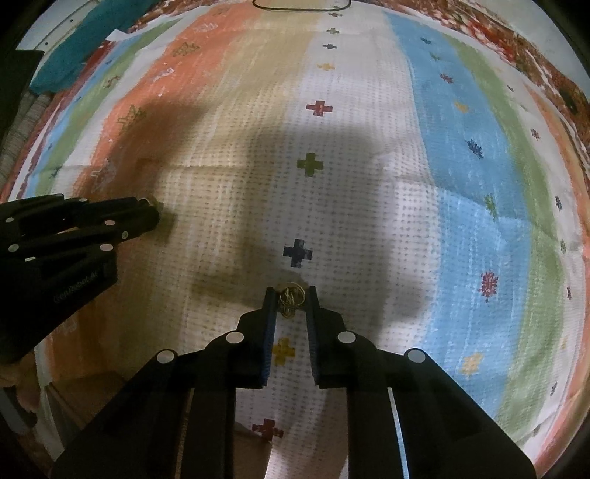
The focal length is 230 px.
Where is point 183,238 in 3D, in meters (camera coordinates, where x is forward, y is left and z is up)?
(0.133, 0.070, 0.002)

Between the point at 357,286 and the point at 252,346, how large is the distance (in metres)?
0.07

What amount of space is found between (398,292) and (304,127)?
0.403ft

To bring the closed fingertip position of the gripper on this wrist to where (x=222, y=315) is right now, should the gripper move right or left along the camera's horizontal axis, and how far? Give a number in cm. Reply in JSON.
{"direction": "left", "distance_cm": 4.2}

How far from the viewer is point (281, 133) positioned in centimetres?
14.5

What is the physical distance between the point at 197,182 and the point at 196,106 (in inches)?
3.31

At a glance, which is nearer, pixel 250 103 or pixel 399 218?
pixel 399 218

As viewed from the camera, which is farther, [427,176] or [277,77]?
[277,77]

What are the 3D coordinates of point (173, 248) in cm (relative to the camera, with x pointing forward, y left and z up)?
(13.2, 7.7, -0.4)

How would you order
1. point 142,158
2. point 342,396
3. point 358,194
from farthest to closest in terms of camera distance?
point 142,158, point 358,194, point 342,396

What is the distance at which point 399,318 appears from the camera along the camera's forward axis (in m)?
0.11

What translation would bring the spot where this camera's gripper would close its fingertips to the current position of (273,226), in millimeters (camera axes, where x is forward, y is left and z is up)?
(2, 13, 45)

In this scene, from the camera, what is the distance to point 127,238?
4.27 inches

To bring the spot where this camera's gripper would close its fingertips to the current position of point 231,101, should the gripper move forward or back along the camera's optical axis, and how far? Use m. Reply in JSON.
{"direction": "forward", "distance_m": 0.029}

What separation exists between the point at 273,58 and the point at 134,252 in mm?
215

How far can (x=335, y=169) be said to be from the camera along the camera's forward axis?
135 millimetres

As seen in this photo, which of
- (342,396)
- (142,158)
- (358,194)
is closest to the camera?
(342,396)

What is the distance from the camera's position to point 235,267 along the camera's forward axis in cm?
12.7

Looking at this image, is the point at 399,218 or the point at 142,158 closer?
the point at 399,218

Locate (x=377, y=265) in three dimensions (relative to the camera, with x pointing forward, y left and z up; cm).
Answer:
(11.9, -4.6, -1.3)

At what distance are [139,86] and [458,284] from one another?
1.187ft

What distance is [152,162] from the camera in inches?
5.86

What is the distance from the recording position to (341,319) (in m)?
0.09

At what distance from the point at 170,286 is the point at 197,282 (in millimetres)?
20

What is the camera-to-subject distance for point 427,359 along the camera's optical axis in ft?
0.20

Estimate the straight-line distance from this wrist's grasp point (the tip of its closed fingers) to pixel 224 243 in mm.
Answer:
56

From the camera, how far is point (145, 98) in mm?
168
